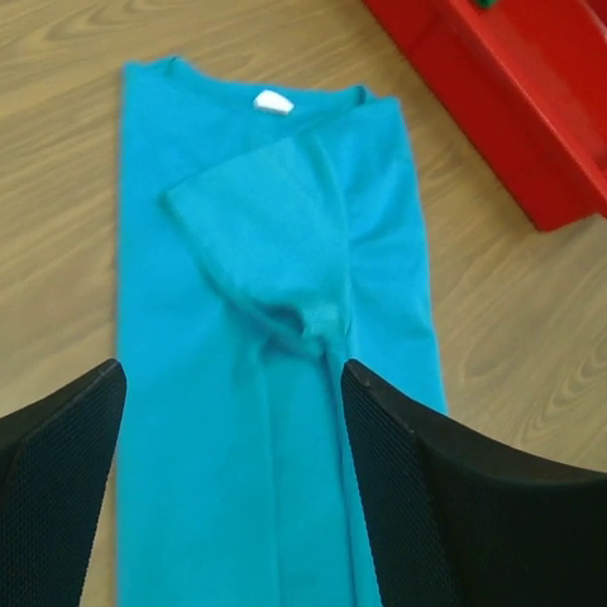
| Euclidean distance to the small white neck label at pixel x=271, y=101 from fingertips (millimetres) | 298 |
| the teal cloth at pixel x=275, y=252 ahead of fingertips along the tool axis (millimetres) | 178 |
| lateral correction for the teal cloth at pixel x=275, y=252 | right |
